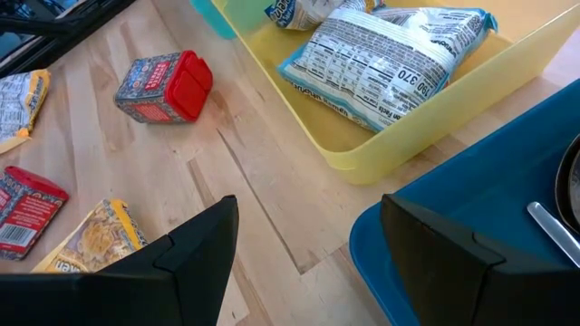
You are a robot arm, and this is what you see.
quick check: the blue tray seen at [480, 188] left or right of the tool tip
right

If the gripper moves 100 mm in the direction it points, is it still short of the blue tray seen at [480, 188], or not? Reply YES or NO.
NO

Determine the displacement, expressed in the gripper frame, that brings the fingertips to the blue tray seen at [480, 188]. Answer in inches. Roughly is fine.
right 4, down 1, forward 3

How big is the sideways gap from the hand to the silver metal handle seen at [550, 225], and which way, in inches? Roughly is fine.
right 5

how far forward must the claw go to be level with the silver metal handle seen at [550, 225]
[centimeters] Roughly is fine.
4

